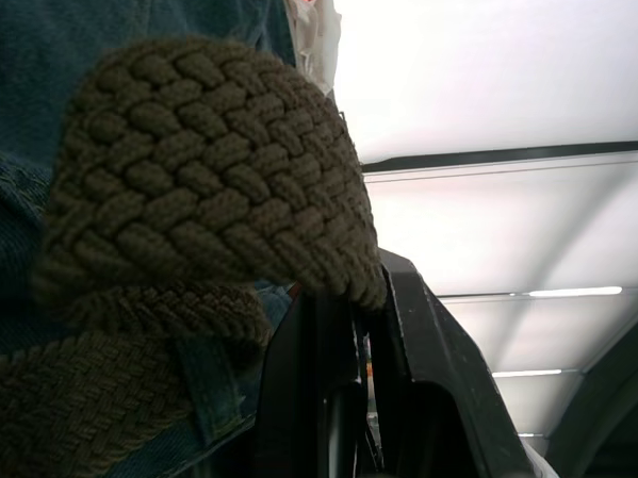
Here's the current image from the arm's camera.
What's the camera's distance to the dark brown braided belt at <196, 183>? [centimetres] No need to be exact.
6 centimeters
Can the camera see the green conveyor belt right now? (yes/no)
No
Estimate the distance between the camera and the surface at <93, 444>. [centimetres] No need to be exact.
9 centimeters
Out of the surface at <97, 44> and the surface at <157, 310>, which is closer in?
The surface at <157, 310>
